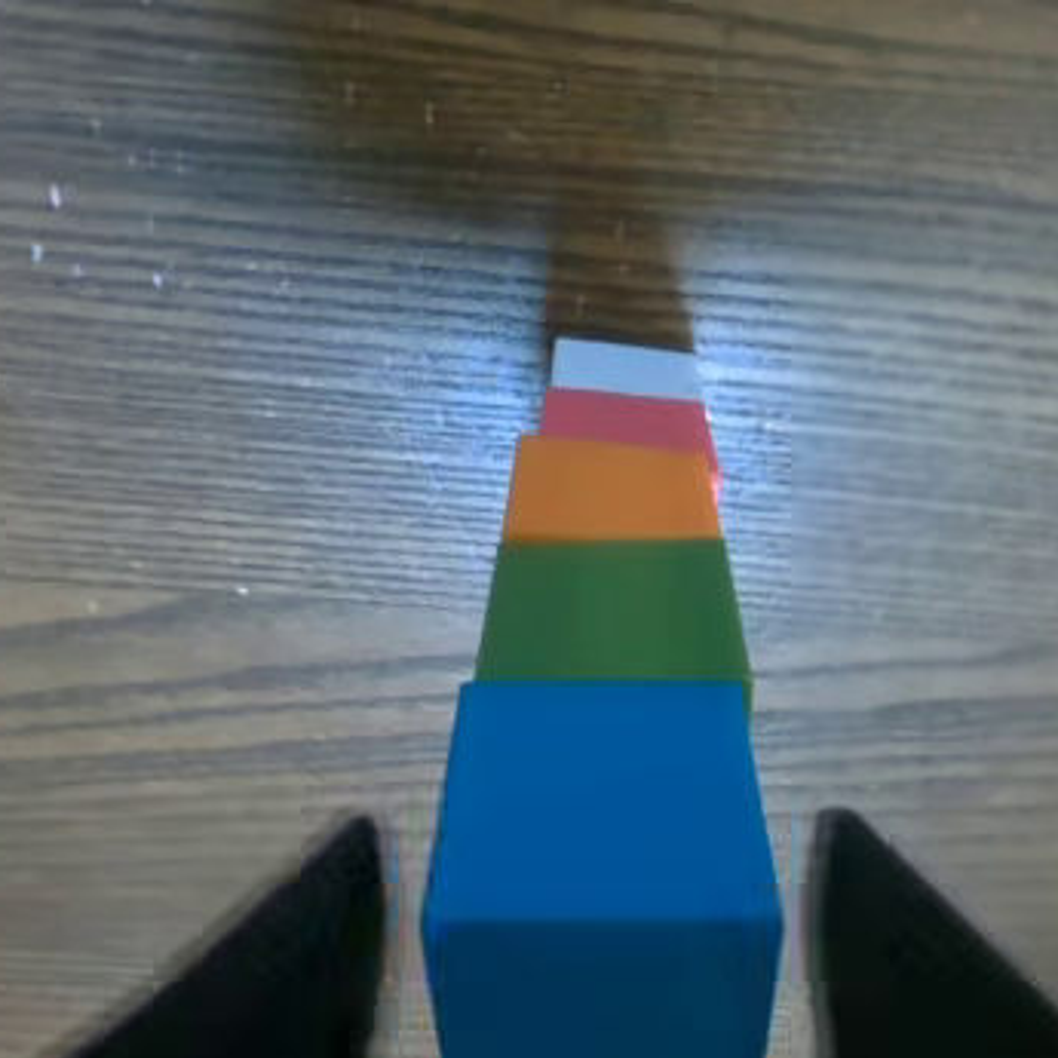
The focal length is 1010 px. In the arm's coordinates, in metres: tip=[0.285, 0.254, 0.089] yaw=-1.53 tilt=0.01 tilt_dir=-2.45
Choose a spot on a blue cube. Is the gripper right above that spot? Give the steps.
Blue cube: at (667, 985)
Going straight down, the gripper lands at: (600, 457)
Gap right in the image ≈ 0.006 m
Gap up in the image ≈ 0.014 m, ignoring height (the point only appears below the landing spot because of the viewpoint)
Image right, in the arm's axes = (cos(yaw), sin(yaw)) = (cos(-1.53), sin(-1.53)) = (0.041, -0.999)
Image up, in the arm's axes = (-sin(yaw), cos(yaw)) = (0.999, 0.041)
Move = gap right × image right + gap up × image up = 0.006 × (0.041, -0.999) + 0.014 × (0.999, 0.041) = (0.014, -0.005) m
New position = tip + move = (0.285, 0.254) + (0.014, -0.005) = (0.299, 0.249) m
Length of the move = √(0.014² + (-0.005)²) = 0.015 m
Lined up (within 0.02 m)? 0.015 < 0.02, so yes
